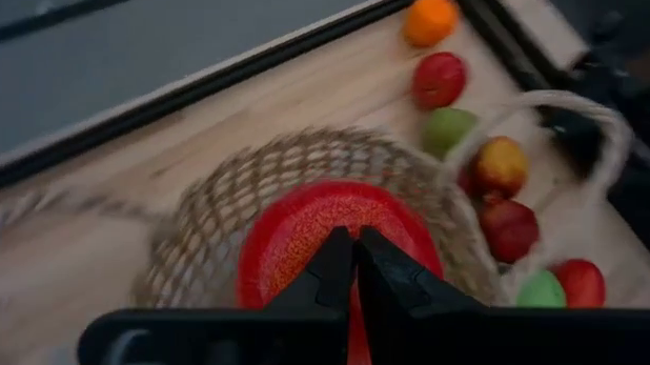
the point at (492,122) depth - 26 cm
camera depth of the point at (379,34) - 55 cm
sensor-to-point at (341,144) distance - 33 cm
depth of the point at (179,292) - 36 cm
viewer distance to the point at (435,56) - 48 cm
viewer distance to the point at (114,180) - 40 cm
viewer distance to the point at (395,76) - 54 cm
